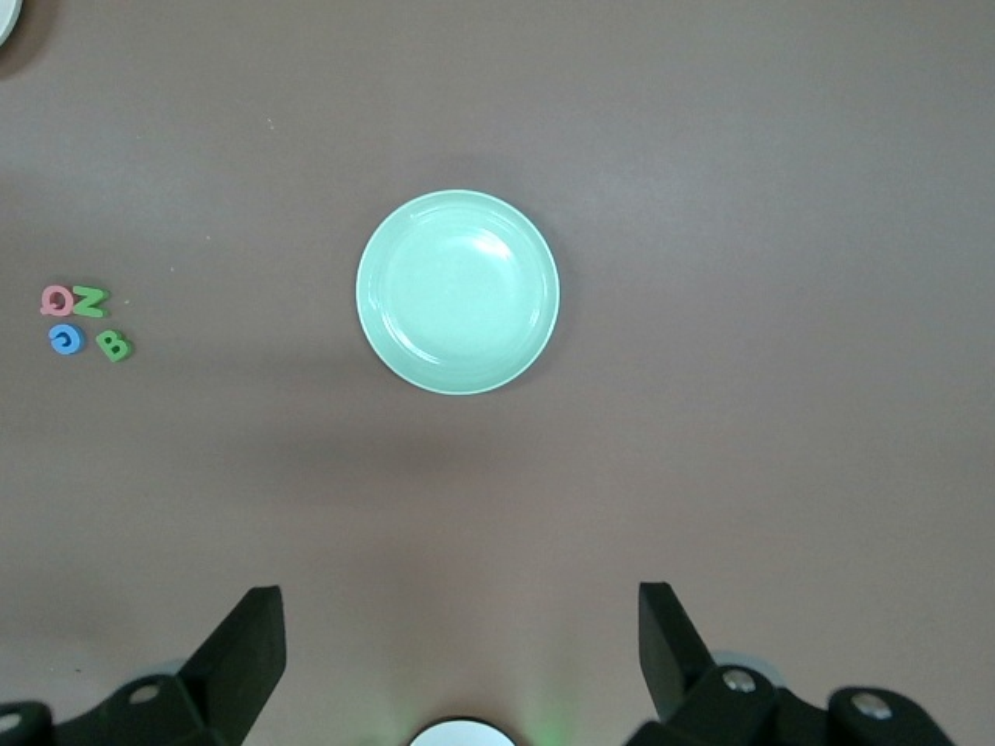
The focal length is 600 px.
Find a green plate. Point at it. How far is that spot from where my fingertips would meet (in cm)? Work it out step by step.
Where the fingertips would meet: pixel (461, 594), depth ≈ 16.4 cm
Green plate: pixel (456, 289), depth ≈ 60.5 cm
Ahead = object depth − fingertip depth = 60.5 − 16.4 = 44.1 cm
Right of the fingertips ≈ -3.4 cm
Down from the fingertips ≈ -14.6 cm
Straight-line distance = √(ahead² + right² + down²) = √(44.1² + (-3.4)² + (-14.6)²) = 46.6 cm
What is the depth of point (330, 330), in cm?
62.0
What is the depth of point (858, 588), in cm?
65.6
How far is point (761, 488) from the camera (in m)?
0.64
